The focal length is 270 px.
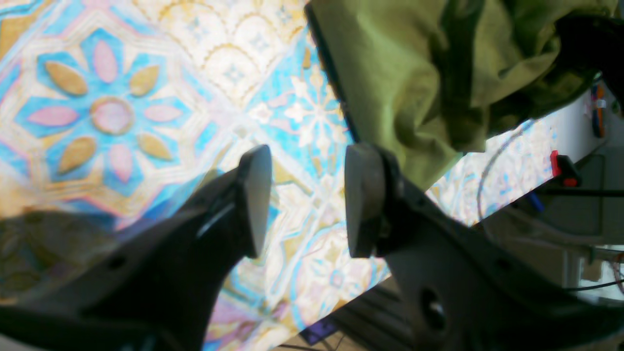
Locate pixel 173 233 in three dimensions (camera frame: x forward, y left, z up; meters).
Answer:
(0.066, 0.036, -0.014)

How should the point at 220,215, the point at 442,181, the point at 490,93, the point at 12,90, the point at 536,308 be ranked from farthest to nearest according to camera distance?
1. the point at 442,181
2. the point at 490,93
3. the point at 12,90
4. the point at 220,215
5. the point at 536,308

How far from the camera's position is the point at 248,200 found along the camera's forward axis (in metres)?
0.088

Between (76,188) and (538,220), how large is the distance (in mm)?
1833

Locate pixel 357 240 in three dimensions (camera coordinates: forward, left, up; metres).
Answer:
(0.093, -0.014, -0.022)

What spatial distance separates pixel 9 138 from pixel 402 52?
0.236 meters

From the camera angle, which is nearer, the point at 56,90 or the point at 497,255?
the point at 497,255

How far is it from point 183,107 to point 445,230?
0.139 metres

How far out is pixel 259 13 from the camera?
0.167 meters

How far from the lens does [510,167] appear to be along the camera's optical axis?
447mm

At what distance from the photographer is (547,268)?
187.5 cm

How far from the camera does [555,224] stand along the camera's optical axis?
135.2cm

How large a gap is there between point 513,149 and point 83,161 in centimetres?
56.2

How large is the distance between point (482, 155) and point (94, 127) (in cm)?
43.0

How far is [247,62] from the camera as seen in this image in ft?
0.536

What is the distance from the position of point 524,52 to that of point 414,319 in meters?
0.290

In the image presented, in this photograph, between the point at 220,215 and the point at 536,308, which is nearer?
the point at 536,308

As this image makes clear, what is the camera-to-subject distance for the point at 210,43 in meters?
0.150

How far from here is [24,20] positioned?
0.106 metres

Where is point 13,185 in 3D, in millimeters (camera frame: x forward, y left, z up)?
(105, 123, -3)

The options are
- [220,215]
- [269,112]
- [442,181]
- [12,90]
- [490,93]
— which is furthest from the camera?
[442,181]

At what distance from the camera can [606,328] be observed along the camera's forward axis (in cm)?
4.1

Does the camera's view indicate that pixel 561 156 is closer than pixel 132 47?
No
